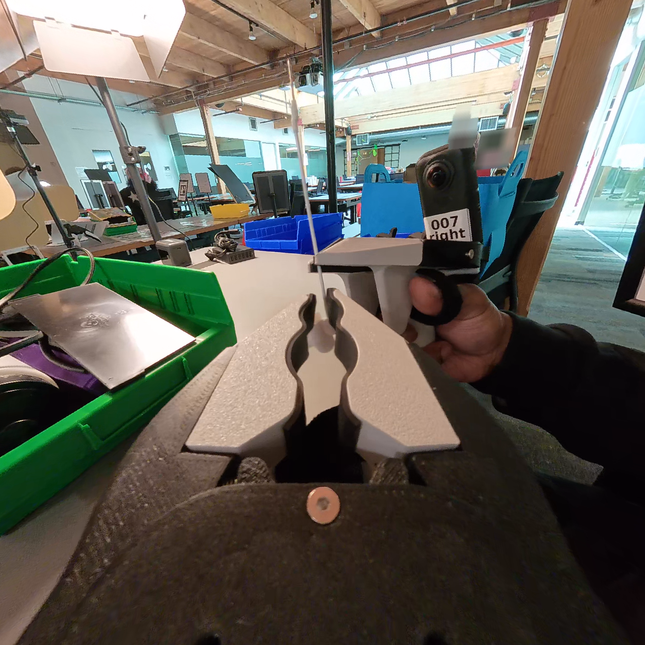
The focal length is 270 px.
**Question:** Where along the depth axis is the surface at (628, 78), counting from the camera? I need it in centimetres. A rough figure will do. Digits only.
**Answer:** 347

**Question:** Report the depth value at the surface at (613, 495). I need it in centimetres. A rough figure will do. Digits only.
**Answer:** 27

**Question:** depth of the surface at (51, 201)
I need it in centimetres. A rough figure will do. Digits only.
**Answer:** 168

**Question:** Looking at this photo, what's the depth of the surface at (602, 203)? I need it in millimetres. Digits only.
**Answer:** 3936

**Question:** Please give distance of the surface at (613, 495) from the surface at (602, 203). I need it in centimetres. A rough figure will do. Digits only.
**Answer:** 560

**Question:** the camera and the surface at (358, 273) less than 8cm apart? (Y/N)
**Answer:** N

